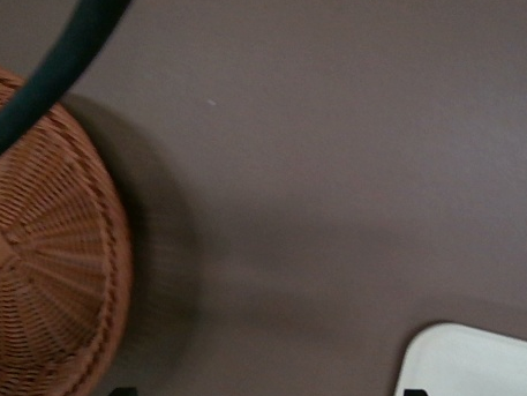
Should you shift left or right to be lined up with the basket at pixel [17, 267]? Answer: Left
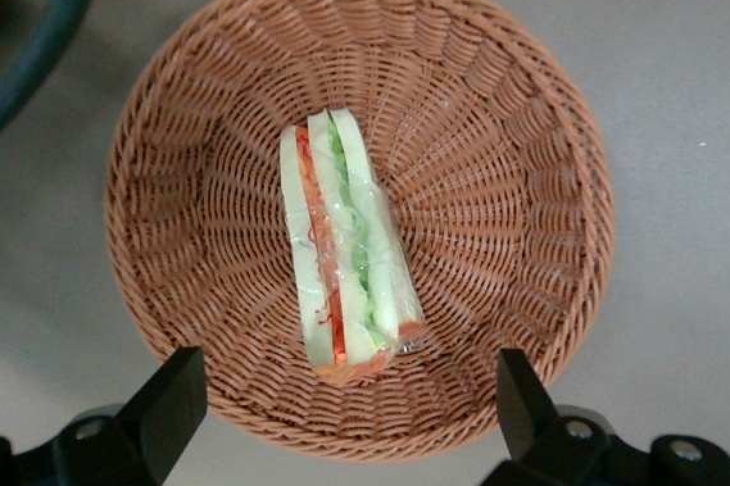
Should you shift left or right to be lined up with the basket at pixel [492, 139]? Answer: Right
